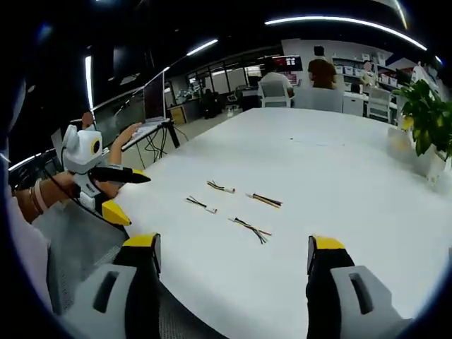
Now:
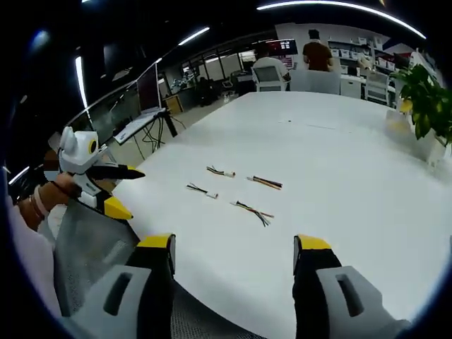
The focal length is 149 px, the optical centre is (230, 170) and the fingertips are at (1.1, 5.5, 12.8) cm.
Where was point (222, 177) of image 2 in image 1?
[222, 193]
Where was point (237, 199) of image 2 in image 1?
[235, 216]
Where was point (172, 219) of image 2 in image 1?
[169, 230]
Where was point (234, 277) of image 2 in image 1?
[229, 293]
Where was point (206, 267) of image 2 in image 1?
[201, 280]
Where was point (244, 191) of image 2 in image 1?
[243, 208]
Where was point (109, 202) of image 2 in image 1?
[107, 205]
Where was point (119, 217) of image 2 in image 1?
[116, 222]
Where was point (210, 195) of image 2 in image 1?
[209, 210]
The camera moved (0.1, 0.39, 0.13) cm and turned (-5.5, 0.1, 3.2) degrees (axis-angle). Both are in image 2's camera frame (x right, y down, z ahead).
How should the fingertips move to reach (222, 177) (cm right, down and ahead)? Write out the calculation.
Match in image 1: (222, 193)
Lens distortion: small
Corrected for the turn = (222, 193) rotated by (5.5, -0.1, -3.2) degrees = (223, 179)
Parallax in y = 179 - 177 = 2 px, too small to triangulate
Depth by eye ≈ 36.1 cm
Right of the camera = (x - centre x) × depth / focal length = (222 - 230) × 36.1 / 149 = -1.9 cm
Down from the camera = (y - centre y) × depth / focal length = (177 - 170) × 36.1 / 149 = 1.7 cm
From the fingertips = (right, down, depth) - fingertips = (-1.9, 1.7, 36.1) - (1.1, 5.5, 12.8) = (-3.0, -3.8, 23.3) cm
Between the fingers? no
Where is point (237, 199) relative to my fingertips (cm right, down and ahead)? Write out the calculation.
Match in image 1: (235, 216)
Lens distortion: small
Corrected for the turn = (235, 216) rotated by (5.5, -0.1, -3.2) degrees = (237, 200)
Parallax in y = 200 - 199 = 1 px, too small to triangulate
Depth by eye ≈ 29.6 cm
Right of the camera ≈ 1.2 cm
Down from the camera ≈ 5.9 cm
From the fingertips = (right, down, depth) - fingertips = (1.2, 5.9, 29.6) - (1.1, 5.5, 12.8) = (0.1, 0.4, 16.8) cm
Between the fingers? no
